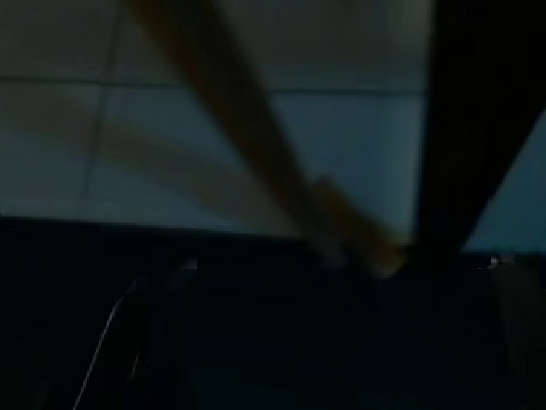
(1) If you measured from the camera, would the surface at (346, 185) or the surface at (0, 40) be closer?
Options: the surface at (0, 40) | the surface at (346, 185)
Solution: the surface at (346, 185)
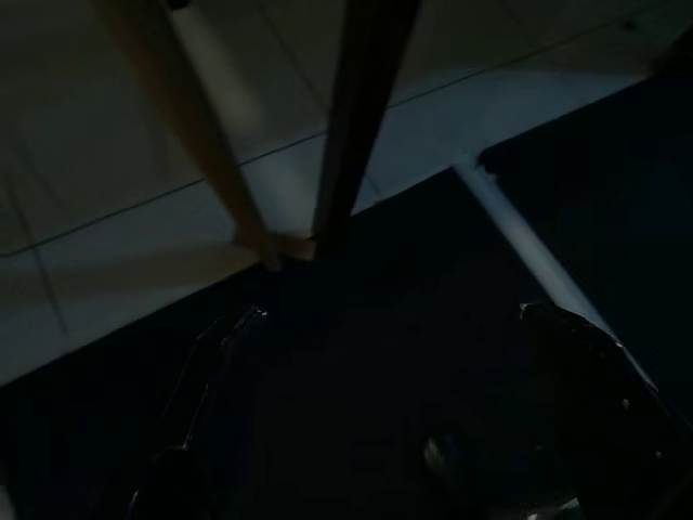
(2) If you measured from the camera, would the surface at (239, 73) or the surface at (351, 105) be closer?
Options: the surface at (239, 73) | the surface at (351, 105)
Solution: the surface at (351, 105)
